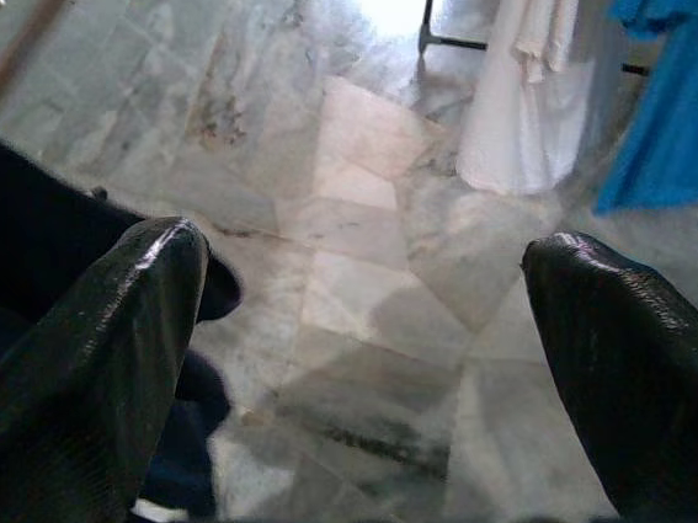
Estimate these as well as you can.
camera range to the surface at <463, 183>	1.01 metres
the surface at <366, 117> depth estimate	1.12 metres
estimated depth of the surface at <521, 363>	0.82 metres
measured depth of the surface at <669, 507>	0.07 metres
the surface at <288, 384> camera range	0.80 metres
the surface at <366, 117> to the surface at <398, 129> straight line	0.08 metres
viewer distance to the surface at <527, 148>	0.86 metres
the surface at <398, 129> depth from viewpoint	1.10 metres
